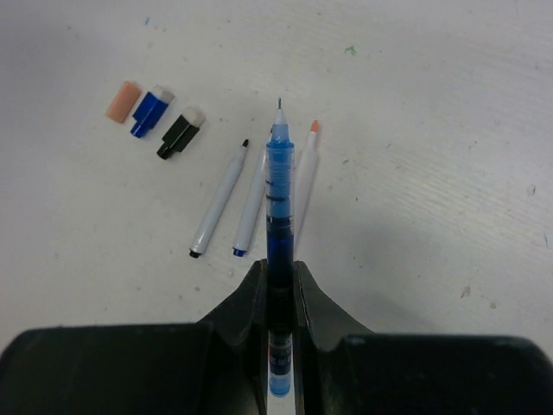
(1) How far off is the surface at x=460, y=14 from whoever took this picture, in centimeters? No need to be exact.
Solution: The distance between the lens and the surface at x=460, y=14 is 19 centimeters.
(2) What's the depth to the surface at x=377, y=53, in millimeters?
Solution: Along the camera's viewing axis, the surface at x=377, y=53 is 204 millimeters out.
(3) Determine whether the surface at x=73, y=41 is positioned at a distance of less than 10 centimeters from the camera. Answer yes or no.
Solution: no
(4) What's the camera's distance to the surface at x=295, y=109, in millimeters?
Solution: The z-distance from the camera to the surface at x=295, y=109 is 219 millimeters.
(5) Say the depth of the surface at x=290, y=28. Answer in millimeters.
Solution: The surface at x=290, y=28 lies at roughly 221 millimeters from the camera.
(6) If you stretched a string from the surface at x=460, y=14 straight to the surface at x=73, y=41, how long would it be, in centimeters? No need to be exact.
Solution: The real-world distance between the surface at x=460, y=14 and the surface at x=73, y=41 is approximately 29 centimeters.
